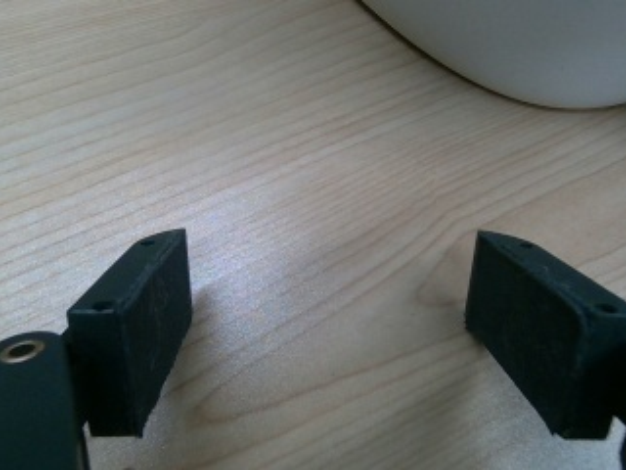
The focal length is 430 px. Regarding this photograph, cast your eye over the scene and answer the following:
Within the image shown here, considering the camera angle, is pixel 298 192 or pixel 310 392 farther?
pixel 298 192

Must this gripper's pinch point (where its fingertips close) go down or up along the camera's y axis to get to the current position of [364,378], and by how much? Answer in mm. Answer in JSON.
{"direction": "down", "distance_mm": 26}

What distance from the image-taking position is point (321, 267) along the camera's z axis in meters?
0.112

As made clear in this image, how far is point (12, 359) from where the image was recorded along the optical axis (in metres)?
0.060

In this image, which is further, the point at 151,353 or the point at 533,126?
the point at 533,126

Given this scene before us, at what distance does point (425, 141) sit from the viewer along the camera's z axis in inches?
5.37

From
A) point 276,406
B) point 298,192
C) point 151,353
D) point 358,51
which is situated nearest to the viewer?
point 151,353

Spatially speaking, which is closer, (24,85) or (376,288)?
(376,288)

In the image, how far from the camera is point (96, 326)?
6.1cm

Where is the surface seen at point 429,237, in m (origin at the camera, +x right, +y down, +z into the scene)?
(0.032, 0.001, 0.119)

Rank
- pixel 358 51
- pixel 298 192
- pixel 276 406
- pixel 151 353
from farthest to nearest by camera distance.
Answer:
pixel 358 51, pixel 298 192, pixel 276 406, pixel 151 353

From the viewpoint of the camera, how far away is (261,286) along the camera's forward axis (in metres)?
0.108

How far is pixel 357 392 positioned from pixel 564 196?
3.37 inches

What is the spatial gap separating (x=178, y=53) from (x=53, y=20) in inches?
2.10

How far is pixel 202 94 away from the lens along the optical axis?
140 mm

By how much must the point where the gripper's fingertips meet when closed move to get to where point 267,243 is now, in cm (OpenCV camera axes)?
(-1.5, -0.5, 0.0)

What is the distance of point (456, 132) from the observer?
0.456 ft

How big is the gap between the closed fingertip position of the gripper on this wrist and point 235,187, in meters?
0.034

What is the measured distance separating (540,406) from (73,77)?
161 mm

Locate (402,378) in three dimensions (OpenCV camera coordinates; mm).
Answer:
(20, 33, 99)

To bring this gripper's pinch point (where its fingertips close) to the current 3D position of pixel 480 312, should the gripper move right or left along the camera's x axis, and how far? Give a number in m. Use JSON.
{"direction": "right", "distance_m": 0.031}

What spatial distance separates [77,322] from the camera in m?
0.061

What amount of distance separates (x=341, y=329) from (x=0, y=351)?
0.069m

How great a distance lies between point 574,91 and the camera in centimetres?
13.7

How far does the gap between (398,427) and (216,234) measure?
6.5cm

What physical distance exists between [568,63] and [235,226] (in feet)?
0.359

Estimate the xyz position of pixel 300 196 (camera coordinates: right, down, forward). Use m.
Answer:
(-0.004, -0.011, 0.123)
